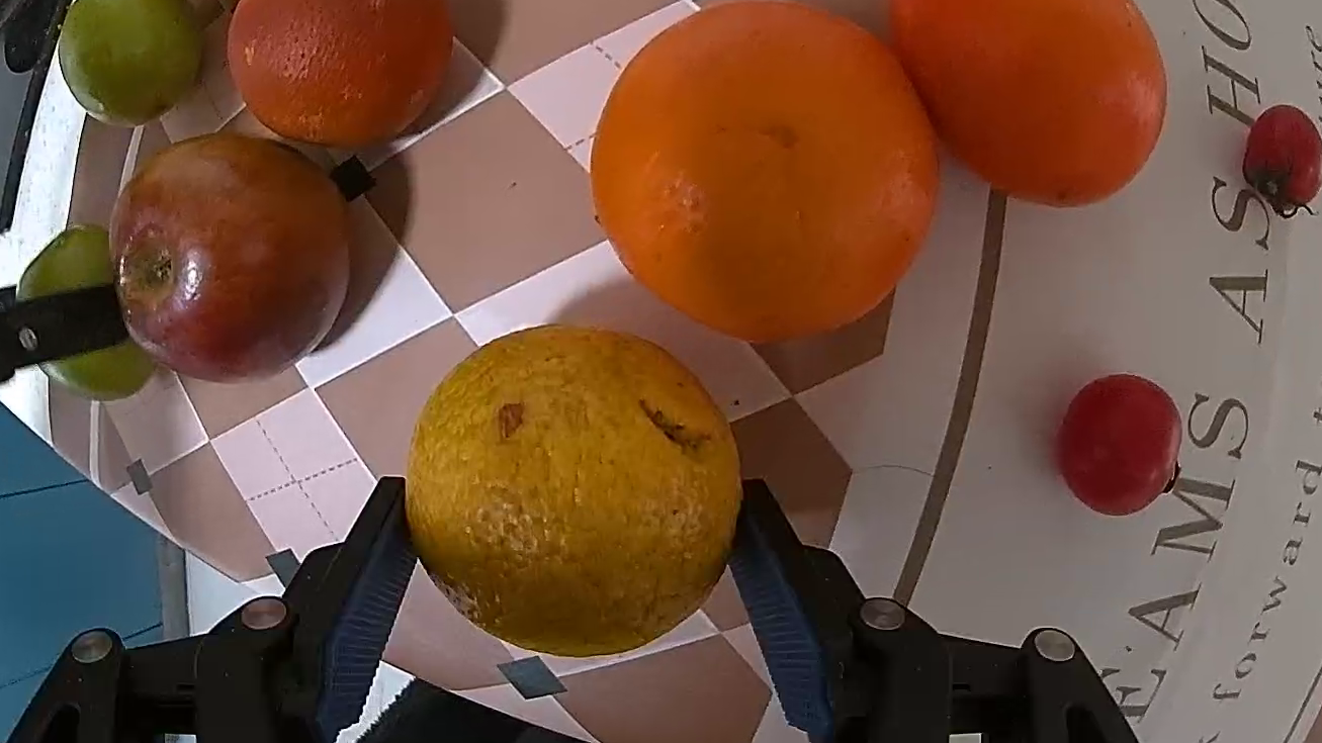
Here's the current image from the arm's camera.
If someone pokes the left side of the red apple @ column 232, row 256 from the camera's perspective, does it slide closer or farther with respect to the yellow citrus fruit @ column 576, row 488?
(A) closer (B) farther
A
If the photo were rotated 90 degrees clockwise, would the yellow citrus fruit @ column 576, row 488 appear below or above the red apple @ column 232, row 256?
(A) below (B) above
A
